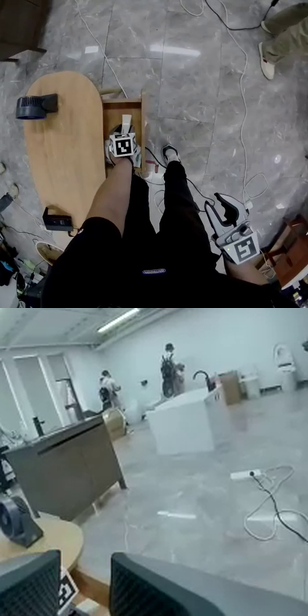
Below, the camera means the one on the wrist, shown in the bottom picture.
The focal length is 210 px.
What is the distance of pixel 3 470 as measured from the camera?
9.141 feet

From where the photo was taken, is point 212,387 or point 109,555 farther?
point 212,387

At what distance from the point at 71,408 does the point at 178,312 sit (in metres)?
3.500

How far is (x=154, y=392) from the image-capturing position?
5332 millimetres

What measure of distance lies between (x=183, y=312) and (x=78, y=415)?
361.8 centimetres

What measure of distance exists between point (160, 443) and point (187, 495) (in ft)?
3.631

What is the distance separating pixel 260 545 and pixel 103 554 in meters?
0.859

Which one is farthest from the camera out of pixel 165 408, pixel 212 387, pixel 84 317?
pixel 84 317

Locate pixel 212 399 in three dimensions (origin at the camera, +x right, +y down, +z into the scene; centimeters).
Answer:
(73.4, -75.1, 254.5)

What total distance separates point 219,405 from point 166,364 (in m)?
2.221

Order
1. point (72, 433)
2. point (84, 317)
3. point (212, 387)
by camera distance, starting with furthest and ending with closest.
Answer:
1. point (84, 317)
2. point (212, 387)
3. point (72, 433)

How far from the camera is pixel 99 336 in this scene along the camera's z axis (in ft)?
15.782

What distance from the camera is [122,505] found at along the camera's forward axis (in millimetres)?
1703

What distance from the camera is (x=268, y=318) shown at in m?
3.705

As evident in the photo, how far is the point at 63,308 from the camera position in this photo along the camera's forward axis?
3.048 meters

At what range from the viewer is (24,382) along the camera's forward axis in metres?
3.712

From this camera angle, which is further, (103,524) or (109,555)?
(103,524)

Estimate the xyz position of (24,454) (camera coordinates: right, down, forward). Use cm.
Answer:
(-85.1, -4.5, 120.3)

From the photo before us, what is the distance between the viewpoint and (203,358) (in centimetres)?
457.6

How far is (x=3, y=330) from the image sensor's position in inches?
108.60

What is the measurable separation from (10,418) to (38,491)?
121.05 inches

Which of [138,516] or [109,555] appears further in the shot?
[138,516]

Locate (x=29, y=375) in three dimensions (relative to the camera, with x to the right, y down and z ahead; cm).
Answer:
(-267.8, -196.7, 385.2)
